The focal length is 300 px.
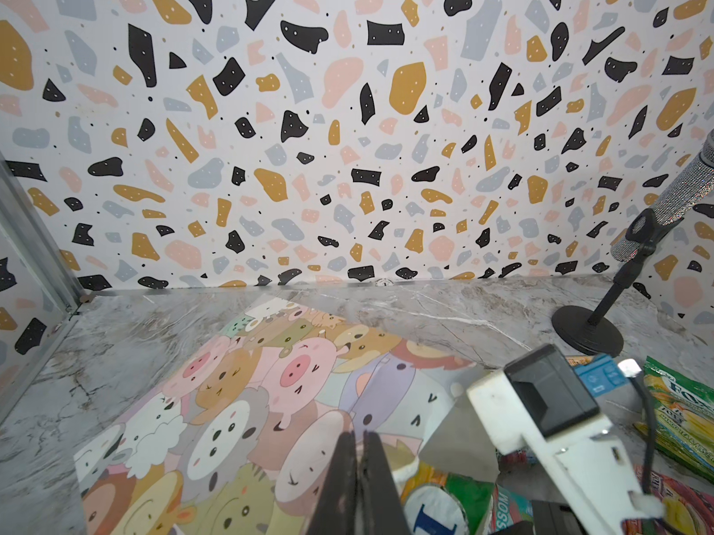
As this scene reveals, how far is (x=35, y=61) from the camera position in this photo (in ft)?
1.26

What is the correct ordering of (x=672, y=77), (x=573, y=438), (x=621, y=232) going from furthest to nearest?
(x=621, y=232)
(x=672, y=77)
(x=573, y=438)

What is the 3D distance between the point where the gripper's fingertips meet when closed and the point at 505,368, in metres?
0.08

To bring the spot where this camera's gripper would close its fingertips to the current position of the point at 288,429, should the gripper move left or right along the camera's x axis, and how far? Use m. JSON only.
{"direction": "left", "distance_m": 0.038}

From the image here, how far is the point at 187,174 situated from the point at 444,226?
0.46m

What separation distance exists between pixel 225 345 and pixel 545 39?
0.58 metres

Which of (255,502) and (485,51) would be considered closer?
(255,502)

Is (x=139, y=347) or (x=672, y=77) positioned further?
(x=672, y=77)

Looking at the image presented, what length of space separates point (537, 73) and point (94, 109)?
25.23 inches

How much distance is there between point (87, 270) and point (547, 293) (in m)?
0.90

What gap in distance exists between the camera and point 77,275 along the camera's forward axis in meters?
0.55

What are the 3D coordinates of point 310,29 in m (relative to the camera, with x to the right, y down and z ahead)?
(-0.060, -0.290, 0.408)

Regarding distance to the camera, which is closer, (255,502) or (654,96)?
(255,502)

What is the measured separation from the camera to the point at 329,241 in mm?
586

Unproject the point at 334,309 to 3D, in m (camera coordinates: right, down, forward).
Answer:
(-0.042, 0.074, 0.551)

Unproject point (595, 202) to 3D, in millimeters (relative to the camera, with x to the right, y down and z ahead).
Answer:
(500, -126, 621)

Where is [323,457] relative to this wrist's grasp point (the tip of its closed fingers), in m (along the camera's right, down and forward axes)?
(-0.017, 0.026, 0.043)

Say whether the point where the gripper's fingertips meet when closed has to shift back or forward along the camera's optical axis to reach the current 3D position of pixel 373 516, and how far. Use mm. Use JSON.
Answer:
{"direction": "back", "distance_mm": 30}

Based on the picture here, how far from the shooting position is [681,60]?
1.618 feet

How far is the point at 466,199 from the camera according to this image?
581 mm

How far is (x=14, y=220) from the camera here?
451 millimetres

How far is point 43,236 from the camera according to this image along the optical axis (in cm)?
48.6

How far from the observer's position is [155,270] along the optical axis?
0.56 m

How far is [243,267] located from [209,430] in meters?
0.43

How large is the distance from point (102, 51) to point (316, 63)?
0.26m

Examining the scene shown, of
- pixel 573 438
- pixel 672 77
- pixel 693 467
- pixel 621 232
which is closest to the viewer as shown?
pixel 573 438

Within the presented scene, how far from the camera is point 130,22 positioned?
1.243 ft
